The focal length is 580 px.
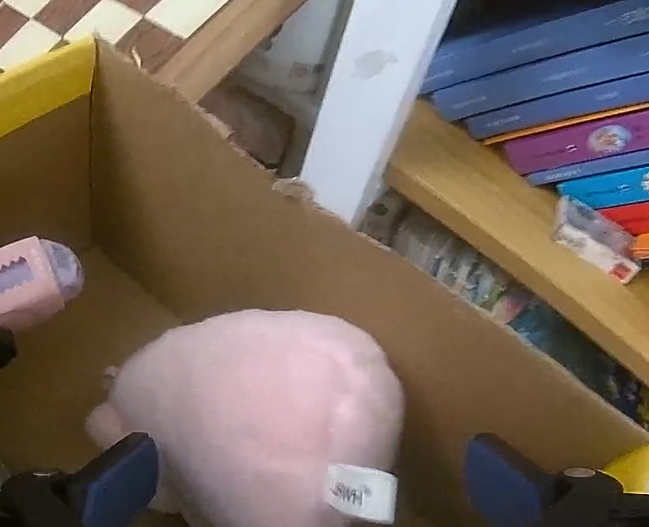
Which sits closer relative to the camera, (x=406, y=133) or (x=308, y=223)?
(x=308, y=223)

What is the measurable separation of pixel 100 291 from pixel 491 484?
205mm

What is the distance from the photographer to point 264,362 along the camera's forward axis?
15.0cm

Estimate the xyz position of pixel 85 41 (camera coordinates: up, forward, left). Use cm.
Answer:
(8.3, 19.2, 8.7)

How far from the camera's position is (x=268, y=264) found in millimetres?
199

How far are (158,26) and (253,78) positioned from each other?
5.66 inches

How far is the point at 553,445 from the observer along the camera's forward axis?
0.530ft

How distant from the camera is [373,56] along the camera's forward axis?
26.3 cm

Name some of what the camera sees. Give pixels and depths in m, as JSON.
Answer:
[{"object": "pink plush toy", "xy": [266, 408], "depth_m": 0.141}]

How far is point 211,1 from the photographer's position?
0.255 metres

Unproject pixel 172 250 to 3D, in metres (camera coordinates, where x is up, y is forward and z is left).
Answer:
(0.006, 0.232, 0.062)

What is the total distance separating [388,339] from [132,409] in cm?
8.3

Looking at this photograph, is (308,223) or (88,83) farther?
(88,83)

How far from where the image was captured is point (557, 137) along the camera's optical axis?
0.317m

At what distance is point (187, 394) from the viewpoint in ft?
0.487

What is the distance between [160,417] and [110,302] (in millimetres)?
119

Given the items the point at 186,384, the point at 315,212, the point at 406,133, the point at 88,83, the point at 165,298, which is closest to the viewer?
the point at 186,384

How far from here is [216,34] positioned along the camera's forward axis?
258 millimetres
